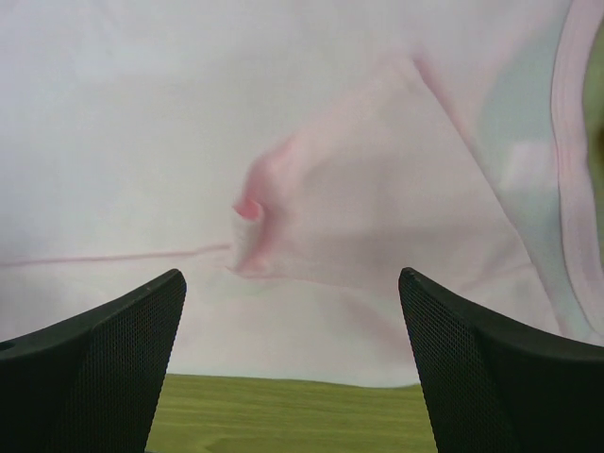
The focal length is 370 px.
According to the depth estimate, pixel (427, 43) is 19.4 centimeters from the camera.
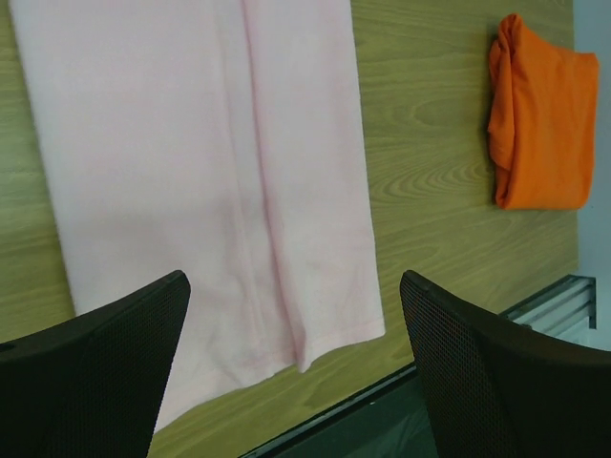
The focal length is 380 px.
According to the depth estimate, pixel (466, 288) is 44.4 centimeters from the camera.
